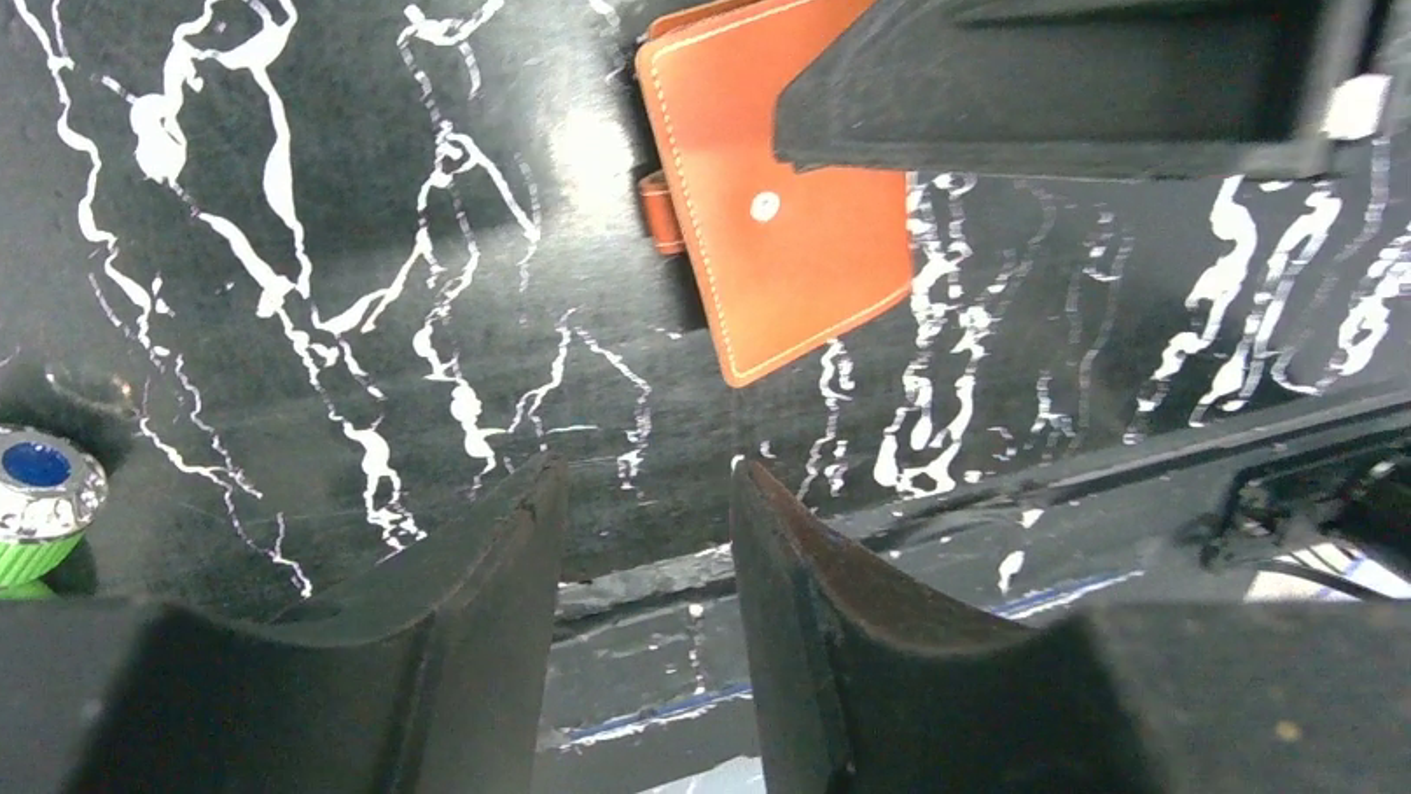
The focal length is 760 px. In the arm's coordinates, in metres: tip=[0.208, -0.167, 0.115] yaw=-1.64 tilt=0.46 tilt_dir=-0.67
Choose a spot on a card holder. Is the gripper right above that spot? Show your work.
Card holder: pixel (791, 238)
Going straight down, the gripper lands at: (559, 283)
Offset right in the image ~ 0.068 m
Offset up in the image ~ 0.015 m
Image right, in the arm's axes = (cos(yaw), sin(yaw)) = (cos(-1.64), sin(-1.64)) = (-0.069, -0.998)
Image up, in the arm's axes = (-sin(yaw), cos(yaw)) = (0.998, -0.069)
Move = offset right * image right + offset up * image up = 0.068 * (-0.069, -0.998) + 0.015 * (0.998, -0.069) = (0.010, -0.069) m
New position = tip + move = (0.208, -0.167) + (0.010, -0.069) = (0.218, -0.236) m
Length of the move = sqrt(0.010**2 + (-0.069)**2) = 0.070 m
Lined up (within 0.02 m)? 0.070 >= 0.02, so no
